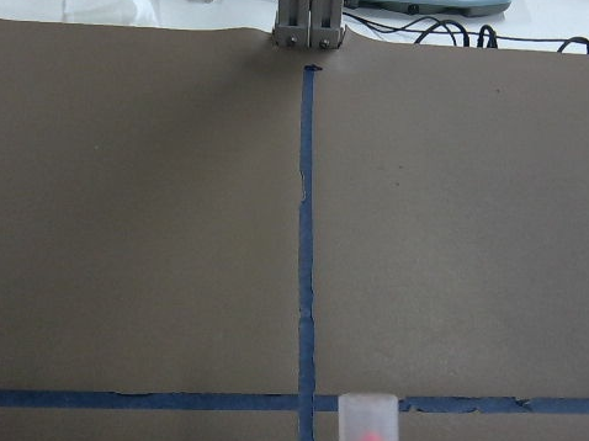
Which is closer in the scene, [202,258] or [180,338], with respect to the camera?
[180,338]

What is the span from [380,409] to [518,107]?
44.9 cm

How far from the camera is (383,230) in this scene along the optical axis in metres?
0.427

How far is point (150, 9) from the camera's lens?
0.817m

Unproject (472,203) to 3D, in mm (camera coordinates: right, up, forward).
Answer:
(142, 13, 449)

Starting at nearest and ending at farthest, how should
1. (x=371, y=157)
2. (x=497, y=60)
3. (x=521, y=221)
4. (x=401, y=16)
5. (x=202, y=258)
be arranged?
1. (x=202, y=258)
2. (x=521, y=221)
3. (x=371, y=157)
4. (x=497, y=60)
5. (x=401, y=16)

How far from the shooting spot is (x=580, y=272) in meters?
0.406

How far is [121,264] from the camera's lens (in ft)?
1.311

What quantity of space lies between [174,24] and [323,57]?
320 mm

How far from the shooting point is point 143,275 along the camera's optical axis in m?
0.394

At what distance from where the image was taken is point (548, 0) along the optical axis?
90.6 cm

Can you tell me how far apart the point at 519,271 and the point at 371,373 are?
141mm

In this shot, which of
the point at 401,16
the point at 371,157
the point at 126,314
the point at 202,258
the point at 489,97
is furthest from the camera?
the point at 401,16

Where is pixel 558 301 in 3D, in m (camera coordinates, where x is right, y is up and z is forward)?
(0.184, -0.056, 0.389)

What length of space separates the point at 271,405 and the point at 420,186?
0.218m

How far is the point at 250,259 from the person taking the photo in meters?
0.406

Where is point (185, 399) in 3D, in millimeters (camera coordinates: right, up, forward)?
(-63, -103, 335)

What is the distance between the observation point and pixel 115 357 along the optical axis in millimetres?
352

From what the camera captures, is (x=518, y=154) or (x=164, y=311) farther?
(x=518, y=154)

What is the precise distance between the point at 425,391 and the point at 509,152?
0.812ft

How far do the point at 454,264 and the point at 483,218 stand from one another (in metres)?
0.055

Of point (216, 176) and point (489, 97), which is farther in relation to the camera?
point (489, 97)

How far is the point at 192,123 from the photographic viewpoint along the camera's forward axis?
19.74 inches
